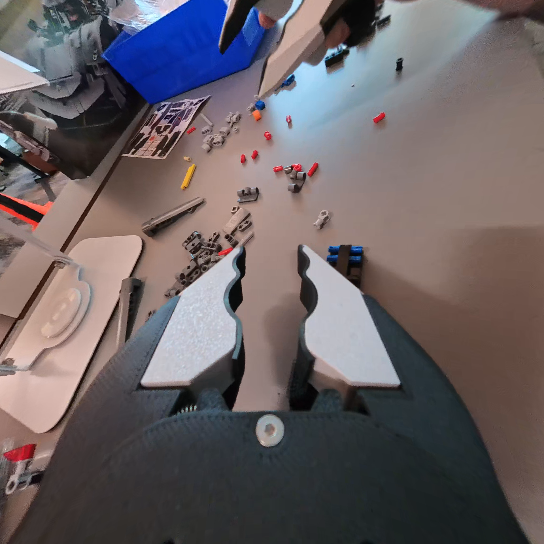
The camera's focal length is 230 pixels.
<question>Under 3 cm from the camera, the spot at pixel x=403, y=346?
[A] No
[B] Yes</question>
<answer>[A] No</answer>
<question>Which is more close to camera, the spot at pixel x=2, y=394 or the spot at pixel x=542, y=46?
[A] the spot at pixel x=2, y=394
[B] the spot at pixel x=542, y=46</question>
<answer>[B] the spot at pixel x=542, y=46</answer>
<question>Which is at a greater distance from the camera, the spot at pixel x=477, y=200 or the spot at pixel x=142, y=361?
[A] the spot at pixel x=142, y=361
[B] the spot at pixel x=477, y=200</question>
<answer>[B] the spot at pixel x=477, y=200</answer>
